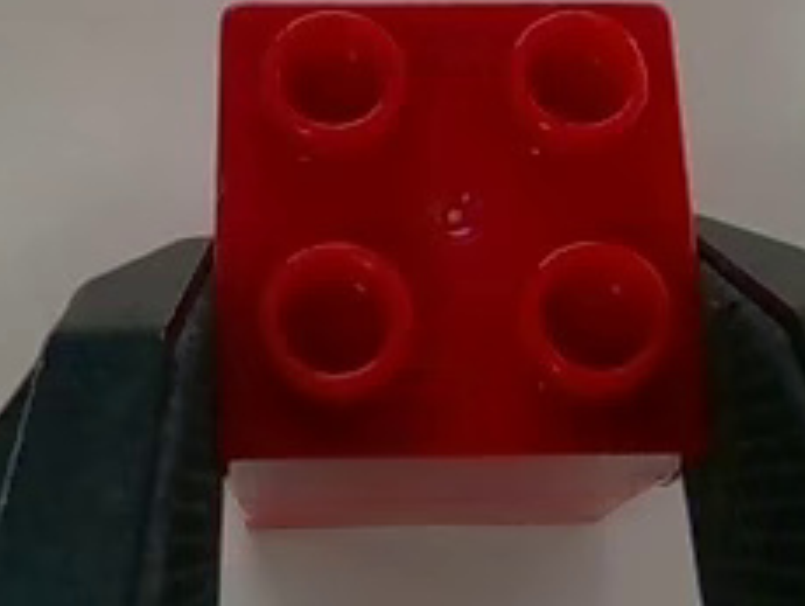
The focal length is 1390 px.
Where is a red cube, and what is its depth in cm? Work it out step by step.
Location: (456, 260)
Edges: (215, 264), (694, 264)
Span in pixels = 694 - 215 = 479 px
Real span: about 3.0 cm
Distance from the camera = focal length * real span / span in pixels = 1390 * 3.0 / 479 = 8.7 cm
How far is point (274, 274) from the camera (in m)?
0.086
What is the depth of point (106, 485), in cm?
6.7
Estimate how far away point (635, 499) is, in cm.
9.2
